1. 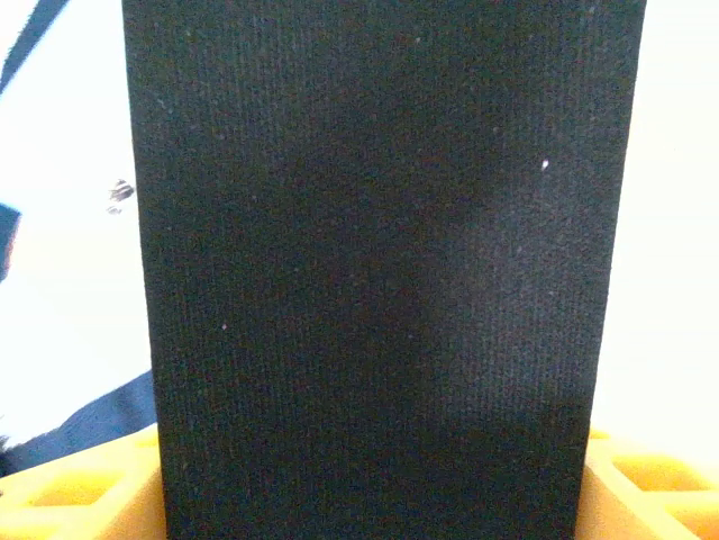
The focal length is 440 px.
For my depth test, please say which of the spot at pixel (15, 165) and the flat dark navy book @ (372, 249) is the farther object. the spot at pixel (15, 165)
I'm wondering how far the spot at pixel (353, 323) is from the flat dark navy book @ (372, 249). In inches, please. 0.4 inches
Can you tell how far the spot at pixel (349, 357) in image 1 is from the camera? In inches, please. 2.4 inches
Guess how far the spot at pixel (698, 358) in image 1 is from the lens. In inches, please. 6.6 inches
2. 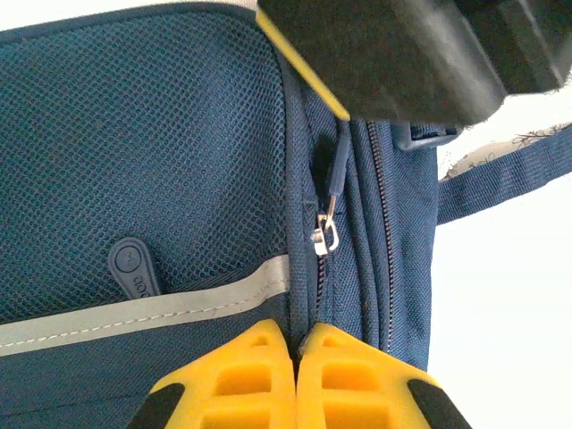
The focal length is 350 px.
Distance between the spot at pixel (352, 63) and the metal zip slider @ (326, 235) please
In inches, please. 1.9 inches
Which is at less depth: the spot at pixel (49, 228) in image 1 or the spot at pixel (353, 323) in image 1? the spot at pixel (353, 323) in image 1
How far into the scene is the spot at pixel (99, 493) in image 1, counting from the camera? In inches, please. 2.9 inches
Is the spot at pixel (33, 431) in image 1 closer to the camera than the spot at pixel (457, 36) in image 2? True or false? false
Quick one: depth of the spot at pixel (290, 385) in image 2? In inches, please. 2.5 inches
